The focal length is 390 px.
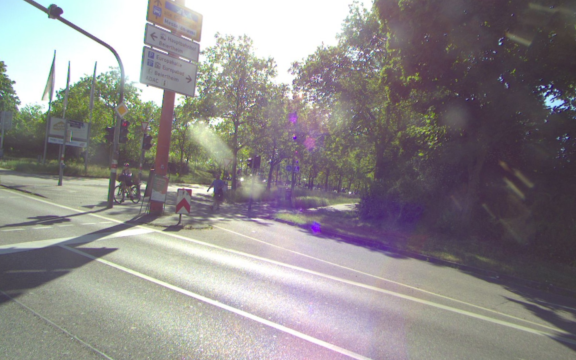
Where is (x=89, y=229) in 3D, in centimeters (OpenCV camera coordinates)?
(-468, 112, 918)

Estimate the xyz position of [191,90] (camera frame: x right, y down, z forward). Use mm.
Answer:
(-3431, -3037, 13833)

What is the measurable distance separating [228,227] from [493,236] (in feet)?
29.4

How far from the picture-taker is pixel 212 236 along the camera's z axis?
1052cm

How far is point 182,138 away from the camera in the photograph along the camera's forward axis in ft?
197

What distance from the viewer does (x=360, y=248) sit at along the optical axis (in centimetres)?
1213

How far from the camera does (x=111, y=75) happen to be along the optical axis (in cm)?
3999

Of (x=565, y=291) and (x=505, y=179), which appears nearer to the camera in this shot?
(x=565, y=291)

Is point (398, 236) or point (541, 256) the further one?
point (398, 236)

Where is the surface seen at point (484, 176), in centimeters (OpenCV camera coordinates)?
(827, -13, 1600)

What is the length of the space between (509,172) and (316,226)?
892cm

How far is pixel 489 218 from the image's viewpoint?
13006 mm

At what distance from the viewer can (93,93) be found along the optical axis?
35935 mm

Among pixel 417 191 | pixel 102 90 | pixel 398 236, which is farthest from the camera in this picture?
pixel 102 90

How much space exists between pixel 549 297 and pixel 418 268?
109 inches

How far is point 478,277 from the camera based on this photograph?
31.3 ft

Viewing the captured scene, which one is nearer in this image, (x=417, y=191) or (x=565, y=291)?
(x=565, y=291)

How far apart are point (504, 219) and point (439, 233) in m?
2.24

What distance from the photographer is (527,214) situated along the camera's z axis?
12.8 metres

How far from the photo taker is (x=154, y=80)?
42.3ft

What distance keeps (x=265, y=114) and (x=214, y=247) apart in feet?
89.0

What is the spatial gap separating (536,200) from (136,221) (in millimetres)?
12967

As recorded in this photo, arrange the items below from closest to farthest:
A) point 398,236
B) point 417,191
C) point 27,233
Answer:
1. point 27,233
2. point 398,236
3. point 417,191
